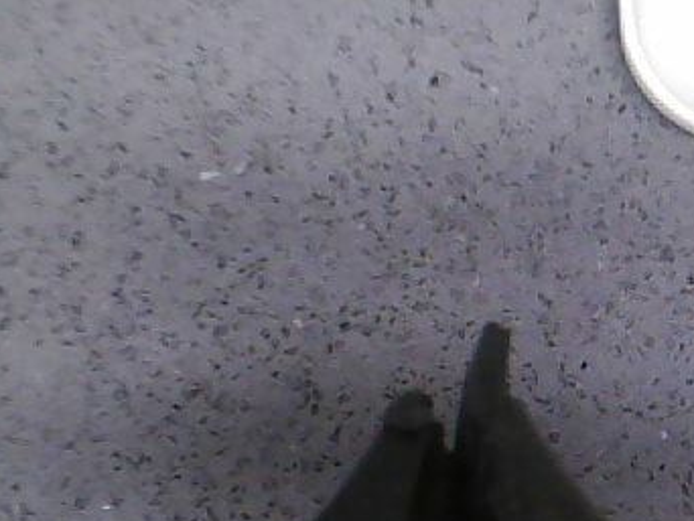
pixel <293, 467> range from camera	9.9 inches
pixel <222, 175> range from camera	10.6 inches
pixel <183, 161> range from camera	10.7 inches
